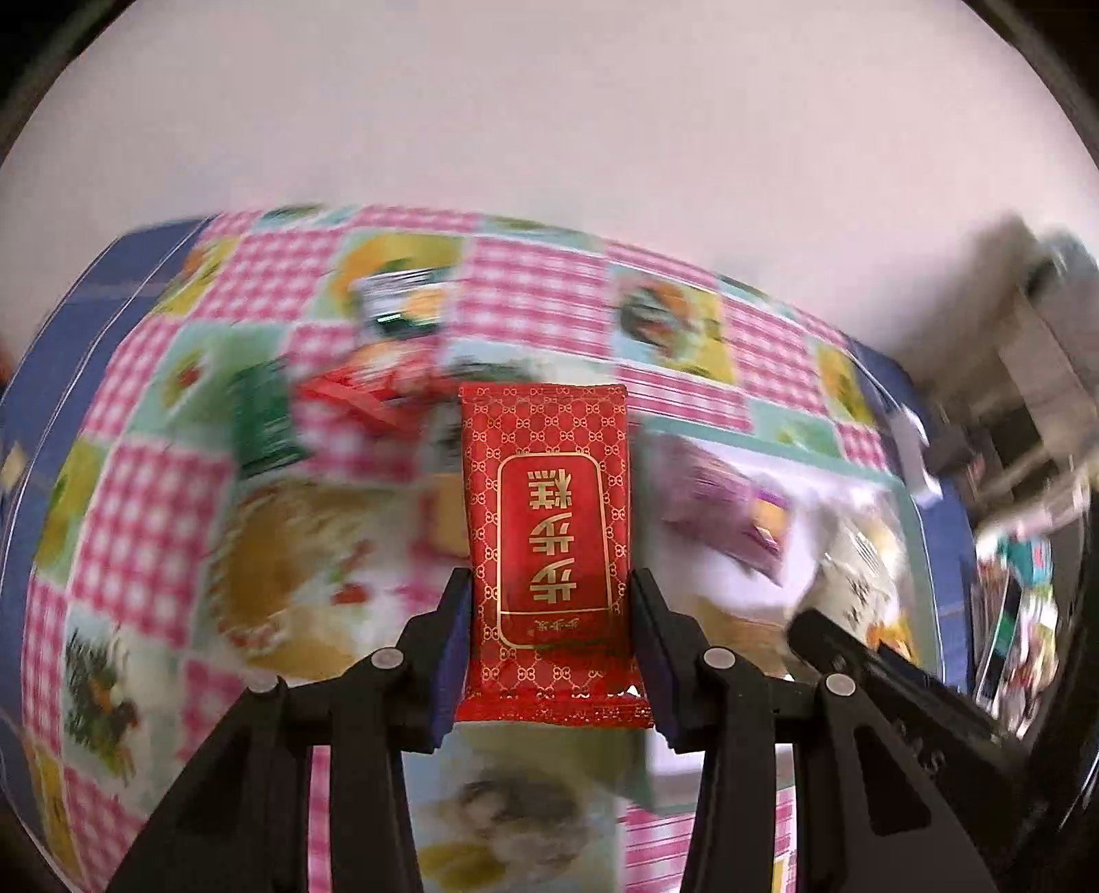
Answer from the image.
Relative position in the image: is the red patterned packet at pixel 543,450 right or left of the green snack packet at pixel 265,442?
Right.
Is the red patterned packet at pixel 543,450 less broad than 3 centimetres? (yes/no)
No.
Which is true of the red patterned packet at pixel 543,450 compared with the green snack packet at pixel 265,442: it is farther from the camera, or it is closer to the camera?
Closer.
